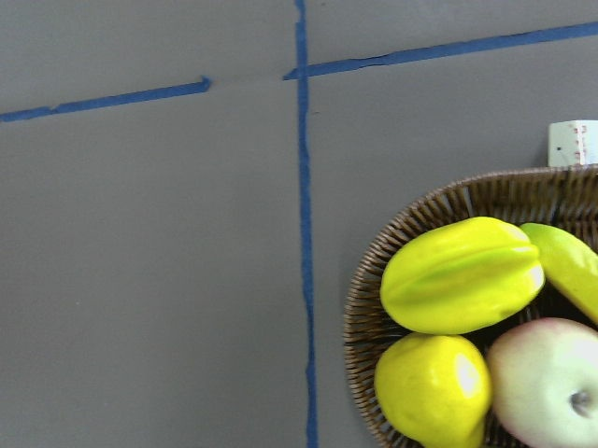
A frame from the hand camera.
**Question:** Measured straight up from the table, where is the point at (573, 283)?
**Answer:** about 59 mm

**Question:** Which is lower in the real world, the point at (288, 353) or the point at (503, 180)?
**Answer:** the point at (288, 353)

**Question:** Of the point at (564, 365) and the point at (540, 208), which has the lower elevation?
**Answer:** the point at (540, 208)

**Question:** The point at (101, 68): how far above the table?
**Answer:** about 0 mm

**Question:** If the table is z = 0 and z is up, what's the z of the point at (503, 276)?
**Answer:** about 70 mm

